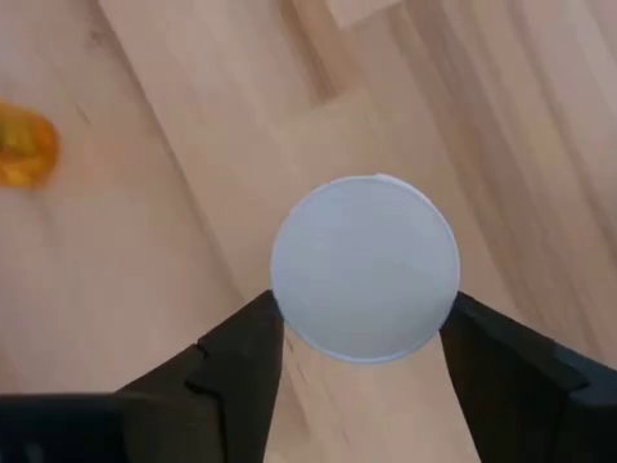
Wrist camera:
[request] Would a 7 cm slot accommodate the white cap located at (365, 252) widthwise?
a: No
b: Yes
[reply] b
[request] What's the camera depth reading for the white cap located at (365, 252)?
a: 25.3 cm
b: 9.8 cm
c: 6.1 cm
d: 15.8 cm
[reply] b
